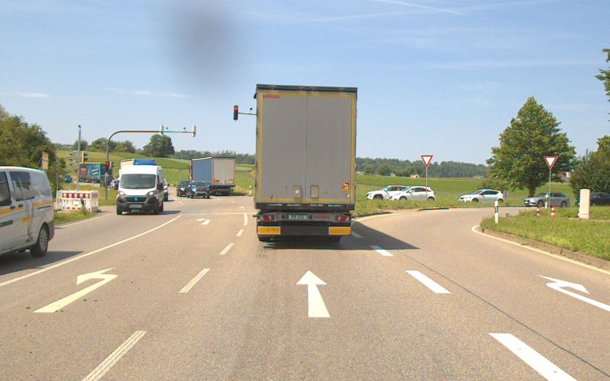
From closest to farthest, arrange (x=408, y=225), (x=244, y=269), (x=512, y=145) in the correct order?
(x=244, y=269) → (x=408, y=225) → (x=512, y=145)

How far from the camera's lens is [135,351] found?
6.69 m

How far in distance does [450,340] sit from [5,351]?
4306 mm

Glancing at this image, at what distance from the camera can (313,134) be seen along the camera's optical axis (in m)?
17.6

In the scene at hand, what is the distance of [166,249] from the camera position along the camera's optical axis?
17650 mm

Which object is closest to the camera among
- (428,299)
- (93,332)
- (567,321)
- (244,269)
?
(93,332)

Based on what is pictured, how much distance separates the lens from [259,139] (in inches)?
691

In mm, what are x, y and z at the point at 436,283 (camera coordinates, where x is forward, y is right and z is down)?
(11745, 2182, 1471)

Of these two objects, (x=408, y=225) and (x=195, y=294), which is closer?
(x=195, y=294)

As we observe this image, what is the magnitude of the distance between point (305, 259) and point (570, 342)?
8.73m

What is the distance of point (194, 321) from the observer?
825 centimetres

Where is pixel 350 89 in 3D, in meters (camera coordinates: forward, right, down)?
(17.66, 1.14, -2.40)

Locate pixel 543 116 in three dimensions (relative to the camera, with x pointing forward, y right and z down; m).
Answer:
(73.47, 24.89, -7.35)

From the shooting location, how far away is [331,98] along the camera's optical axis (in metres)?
17.7

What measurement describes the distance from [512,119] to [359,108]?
2445 inches

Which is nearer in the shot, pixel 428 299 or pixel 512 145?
pixel 428 299

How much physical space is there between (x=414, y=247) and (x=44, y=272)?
9776 mm

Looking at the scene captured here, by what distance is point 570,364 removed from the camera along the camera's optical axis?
643cm

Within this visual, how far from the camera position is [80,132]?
39.5 meters

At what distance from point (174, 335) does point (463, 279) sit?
21.4ft

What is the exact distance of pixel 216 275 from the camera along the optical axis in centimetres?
1257

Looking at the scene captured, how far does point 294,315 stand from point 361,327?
95 cm

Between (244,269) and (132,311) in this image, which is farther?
(244,269)
